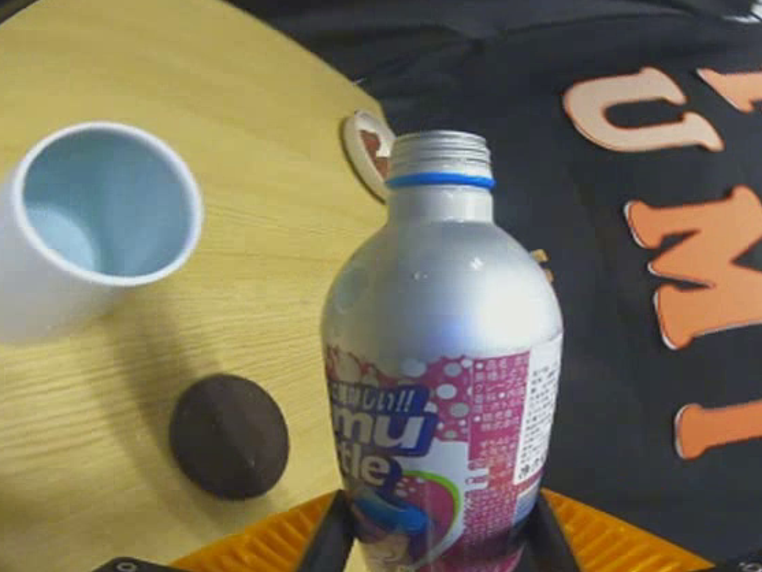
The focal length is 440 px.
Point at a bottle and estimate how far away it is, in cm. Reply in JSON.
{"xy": [441, 381], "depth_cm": 9.9}
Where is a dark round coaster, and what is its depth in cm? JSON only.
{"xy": [229, 435], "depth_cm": 26.3}
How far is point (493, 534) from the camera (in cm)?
11.8
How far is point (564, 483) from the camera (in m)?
0.773
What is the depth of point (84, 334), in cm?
18.2
